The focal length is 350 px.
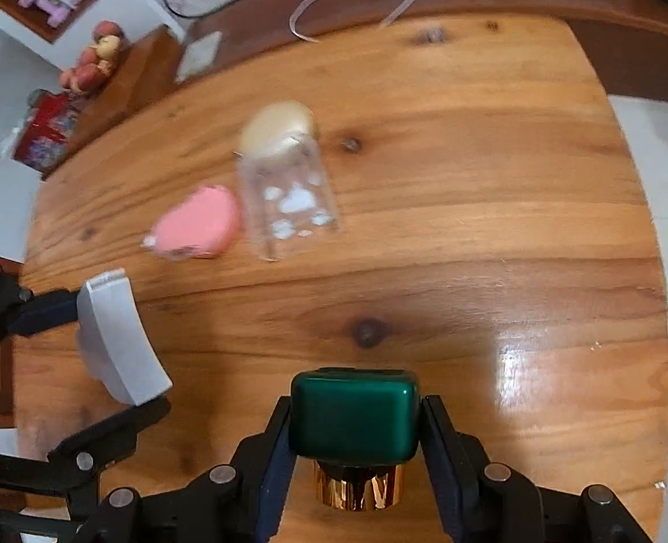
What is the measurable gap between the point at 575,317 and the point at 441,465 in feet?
0.358

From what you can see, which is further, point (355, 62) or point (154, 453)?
point (355, 62)

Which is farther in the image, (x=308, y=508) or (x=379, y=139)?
(x=379, y=139)

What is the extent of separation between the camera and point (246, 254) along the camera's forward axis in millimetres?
205

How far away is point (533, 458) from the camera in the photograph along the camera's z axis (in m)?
0.126

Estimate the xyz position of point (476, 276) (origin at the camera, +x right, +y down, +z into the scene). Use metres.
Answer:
(0.067, 0.001, 0.158)

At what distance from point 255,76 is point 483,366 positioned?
0.856 feet

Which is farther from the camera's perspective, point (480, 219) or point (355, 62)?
point (355, 62)

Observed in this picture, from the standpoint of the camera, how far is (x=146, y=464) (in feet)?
0.646

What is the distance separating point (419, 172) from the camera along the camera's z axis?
182mm

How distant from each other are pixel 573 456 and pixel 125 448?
0.193m

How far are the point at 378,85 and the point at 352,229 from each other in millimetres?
103

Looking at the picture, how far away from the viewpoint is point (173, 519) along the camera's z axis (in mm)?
61

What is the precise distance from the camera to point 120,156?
294 millimetres

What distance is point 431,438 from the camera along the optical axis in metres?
0.088

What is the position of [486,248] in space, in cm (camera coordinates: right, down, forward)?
(7.3, -1.2, 16.0)

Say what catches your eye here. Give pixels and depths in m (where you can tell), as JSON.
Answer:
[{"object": "green-capped bottle", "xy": [354, 413], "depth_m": 0.090}, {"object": "dark sideboard", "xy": [643, 18]}, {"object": "wooden worktop", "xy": [470, 150], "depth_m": 0.175}]

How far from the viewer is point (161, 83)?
0.794 metres
